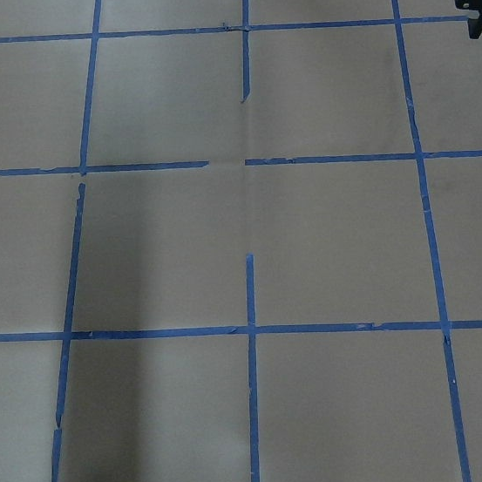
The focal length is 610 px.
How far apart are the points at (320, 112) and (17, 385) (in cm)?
55.8
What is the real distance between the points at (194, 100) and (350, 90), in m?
0.24
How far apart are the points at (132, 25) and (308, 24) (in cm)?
28.6
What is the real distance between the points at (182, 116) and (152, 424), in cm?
43.1
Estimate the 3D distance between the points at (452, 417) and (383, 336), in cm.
11.9
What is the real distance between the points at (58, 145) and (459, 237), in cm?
58.9
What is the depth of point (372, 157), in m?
0.87
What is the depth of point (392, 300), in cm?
79.4
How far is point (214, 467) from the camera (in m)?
0.72
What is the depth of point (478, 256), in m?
0.81
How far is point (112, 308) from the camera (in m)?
0.81
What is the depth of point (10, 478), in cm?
72.7
